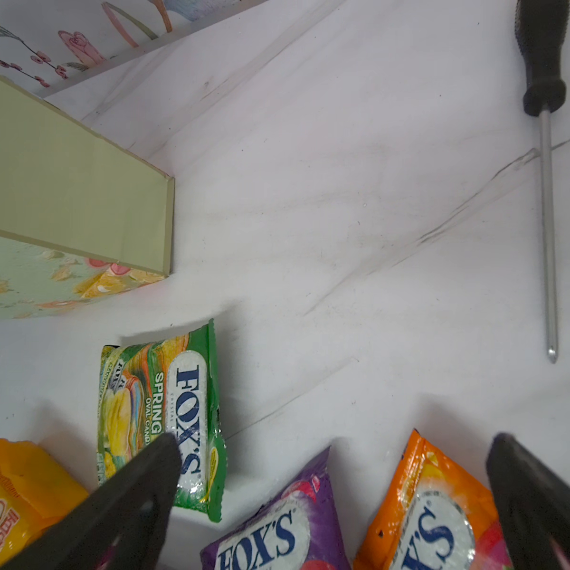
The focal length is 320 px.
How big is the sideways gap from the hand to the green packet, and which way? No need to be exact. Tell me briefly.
It's 0.14 metres left.
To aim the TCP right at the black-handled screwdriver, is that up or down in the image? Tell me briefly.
Go up to aim at the black-handled screwdriver.
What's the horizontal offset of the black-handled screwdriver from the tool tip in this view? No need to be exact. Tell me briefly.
It's 0.14 metres right.
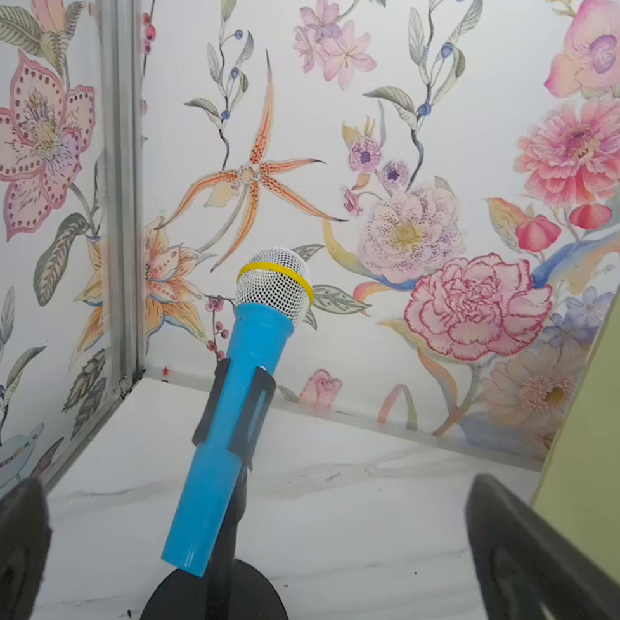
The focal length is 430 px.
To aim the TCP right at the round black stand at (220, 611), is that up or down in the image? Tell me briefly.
Go down to aim at the round black stand at (220, 611).
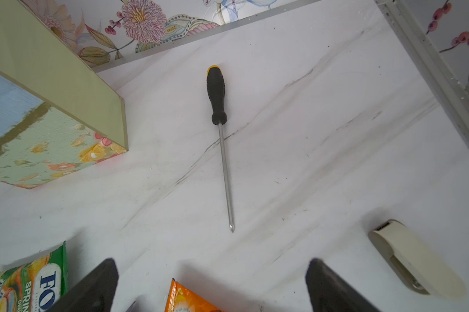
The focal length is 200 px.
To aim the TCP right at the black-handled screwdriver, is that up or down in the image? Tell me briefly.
Go up to aim at the black-handled screwdriver.
